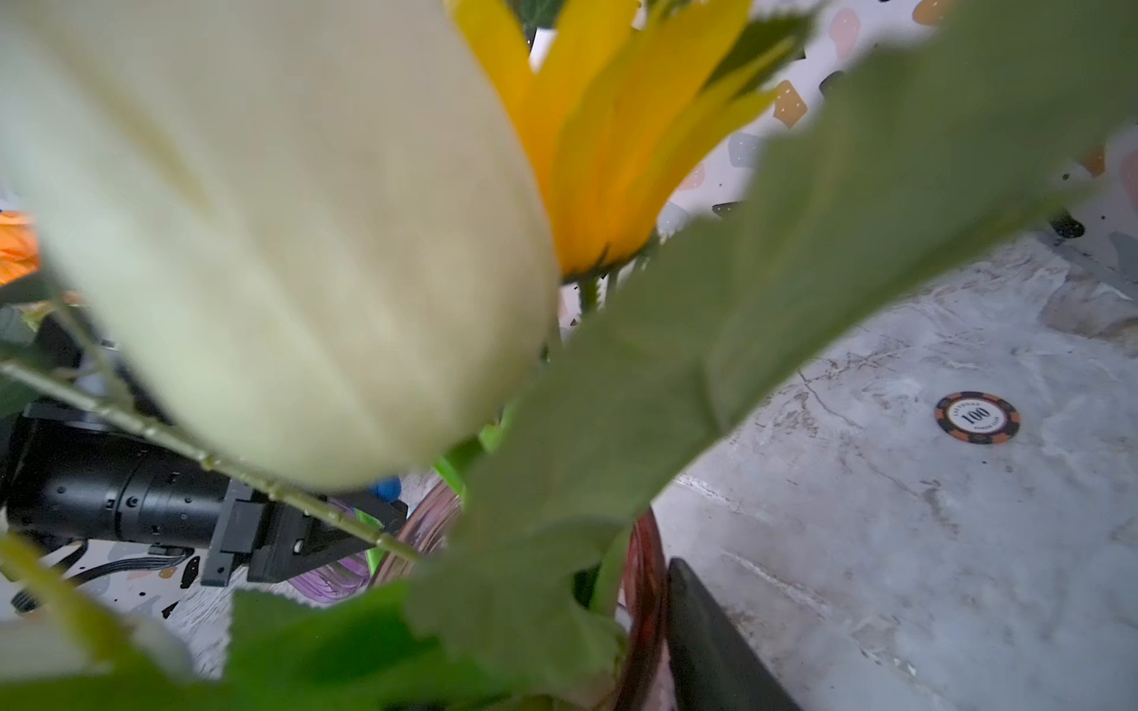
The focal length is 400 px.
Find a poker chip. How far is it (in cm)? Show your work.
Position in the image: (978, 418)
Opposite edges: (977, 391), (977, 444)
Size in the image = 444 - 391 = 53 px
True size ≈ 3.8 cm
Distance from the camera = focal length · true size / size in the image = 400 · 3.8 / 53 = 28.7 cm
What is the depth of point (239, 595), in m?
0.064
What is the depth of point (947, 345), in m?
0.310
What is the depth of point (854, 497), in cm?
27.2
